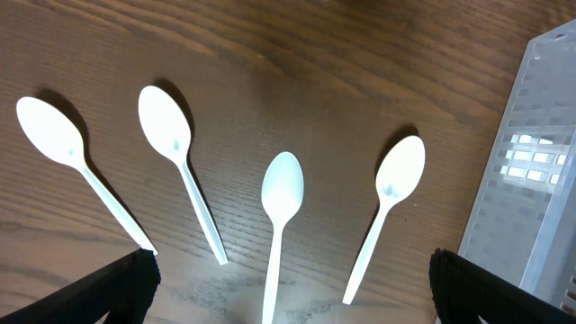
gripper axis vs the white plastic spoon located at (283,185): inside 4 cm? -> No
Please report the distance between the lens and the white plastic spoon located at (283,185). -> Around 26.0 cm.
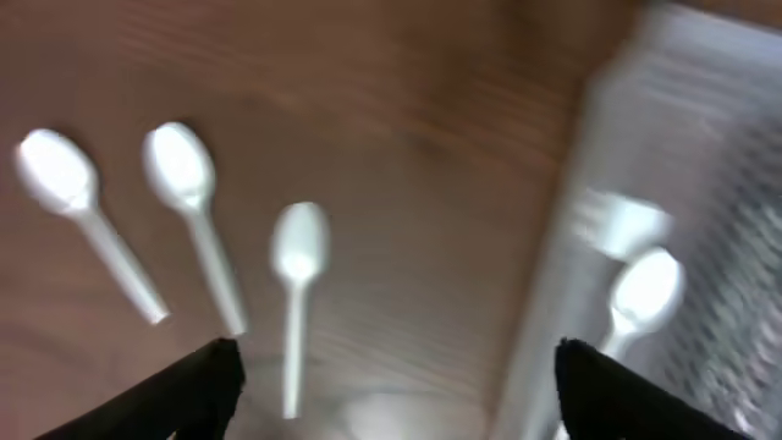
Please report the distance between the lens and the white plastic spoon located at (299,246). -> Around 30.9 cm.
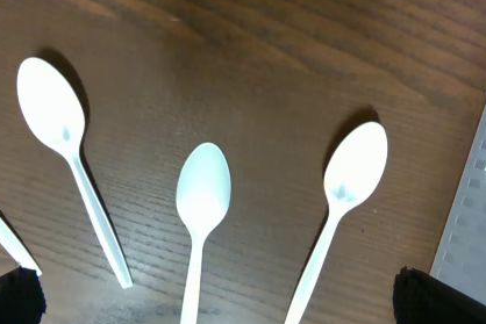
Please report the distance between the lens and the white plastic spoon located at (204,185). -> Around 26.0 cm.
